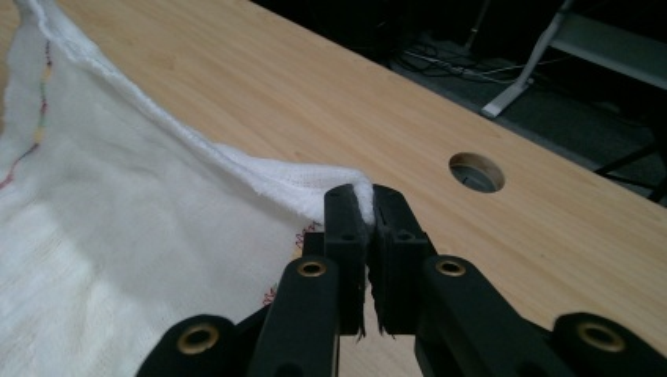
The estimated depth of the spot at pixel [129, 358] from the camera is 6.6 in.
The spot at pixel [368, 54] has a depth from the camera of 64.1 in.
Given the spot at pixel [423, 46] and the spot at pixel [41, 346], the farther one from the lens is the spot at pixel [423, 46].
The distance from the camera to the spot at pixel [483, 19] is 73.7 in.
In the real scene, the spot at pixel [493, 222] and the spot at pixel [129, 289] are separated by 9.8 in, point to point.
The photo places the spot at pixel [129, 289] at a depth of 7.3 in.
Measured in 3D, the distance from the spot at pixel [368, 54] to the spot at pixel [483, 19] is 30.0 in.
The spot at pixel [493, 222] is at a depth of 10.4 in.
